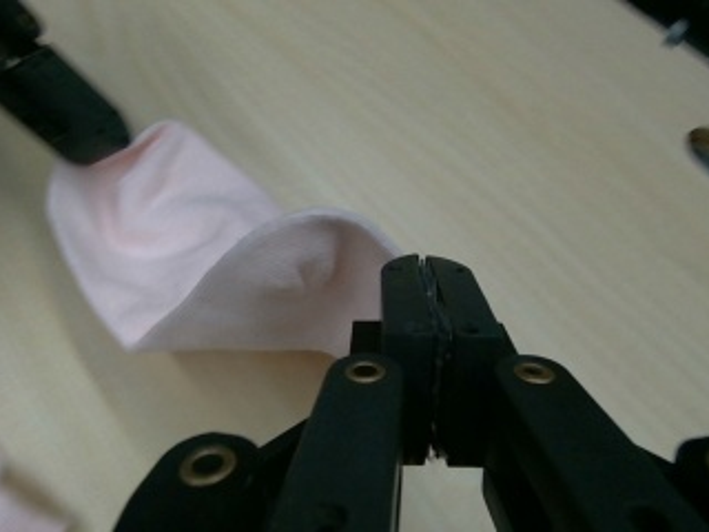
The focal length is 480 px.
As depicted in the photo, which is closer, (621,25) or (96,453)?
(96,453)

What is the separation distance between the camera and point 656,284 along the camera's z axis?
0.766 feet

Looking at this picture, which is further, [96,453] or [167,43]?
[167,43]

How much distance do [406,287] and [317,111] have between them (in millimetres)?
189

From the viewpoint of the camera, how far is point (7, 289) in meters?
0.192

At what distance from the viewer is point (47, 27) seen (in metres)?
0.262

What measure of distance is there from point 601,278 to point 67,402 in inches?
9.23

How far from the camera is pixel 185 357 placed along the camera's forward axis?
0.187 meters

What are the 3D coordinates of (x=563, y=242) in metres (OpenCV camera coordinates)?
(0.106, -0.012, 0.238)

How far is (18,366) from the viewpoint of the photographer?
179mm

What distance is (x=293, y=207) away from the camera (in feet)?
0.746

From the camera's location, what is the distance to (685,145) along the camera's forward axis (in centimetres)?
29.0

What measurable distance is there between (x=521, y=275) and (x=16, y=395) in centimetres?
20.9

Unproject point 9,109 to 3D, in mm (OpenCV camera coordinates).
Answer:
(-118, -53, 170)

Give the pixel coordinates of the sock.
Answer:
(211, 267)

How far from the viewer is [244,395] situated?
0.601 feet

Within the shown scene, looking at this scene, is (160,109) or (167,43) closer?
(160,109)

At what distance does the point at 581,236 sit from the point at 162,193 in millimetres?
199
